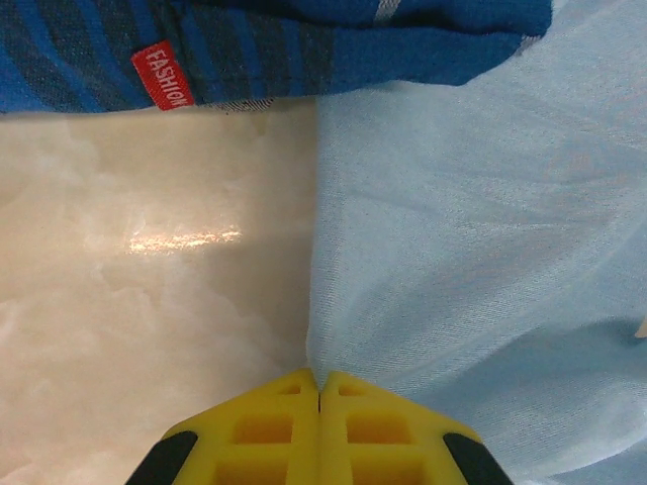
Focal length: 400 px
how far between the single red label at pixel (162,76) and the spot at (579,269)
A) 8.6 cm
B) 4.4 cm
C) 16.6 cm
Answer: C) 16.6 cm
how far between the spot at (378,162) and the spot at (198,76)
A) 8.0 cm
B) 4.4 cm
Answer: A) 8.0 cm
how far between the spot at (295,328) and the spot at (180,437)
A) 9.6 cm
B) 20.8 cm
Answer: A) 9.6 cm
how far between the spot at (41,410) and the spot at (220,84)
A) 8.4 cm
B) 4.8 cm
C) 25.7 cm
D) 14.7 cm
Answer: D) 14.7 cm
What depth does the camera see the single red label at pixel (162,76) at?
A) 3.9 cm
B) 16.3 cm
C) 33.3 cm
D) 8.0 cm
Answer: D) 8.0 cm
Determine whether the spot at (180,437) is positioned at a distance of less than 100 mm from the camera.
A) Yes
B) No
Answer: A) Yes
